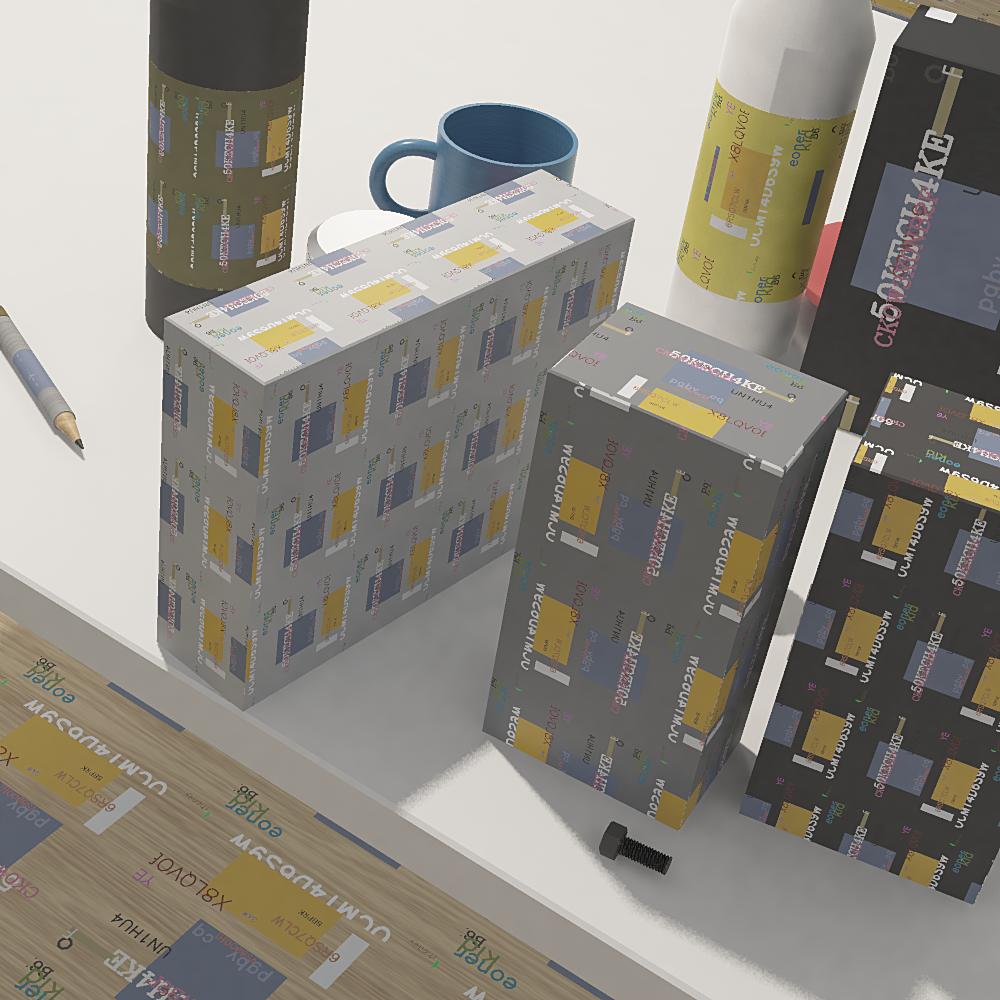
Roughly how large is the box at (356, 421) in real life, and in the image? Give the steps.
Actual span ≈ 23.7 cm
Edges: (159, 541), (626, 259)
Span in the image = √((626 − 159)² + (541 − 259)²) = 546 px
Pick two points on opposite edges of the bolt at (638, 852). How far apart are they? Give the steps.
Actual span ≈ 2.8 cm
Edges: (603, 835), (668, 868)
Span in the image = √((668 − 603)² + (868 − 835)²) = 73 px
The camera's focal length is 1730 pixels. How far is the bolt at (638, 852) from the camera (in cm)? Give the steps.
Depth = focal length × actual span / span in the image = 1730 × 2.8 / 73 = 66.4 cm
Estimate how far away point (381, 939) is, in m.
1.72
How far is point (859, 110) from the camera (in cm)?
129.0
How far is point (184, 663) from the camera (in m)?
0.73
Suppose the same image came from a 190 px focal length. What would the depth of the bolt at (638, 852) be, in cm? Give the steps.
Depth = focal length × actual span / span in the image = 190 × 2.8 / 73 = 7.3 cm
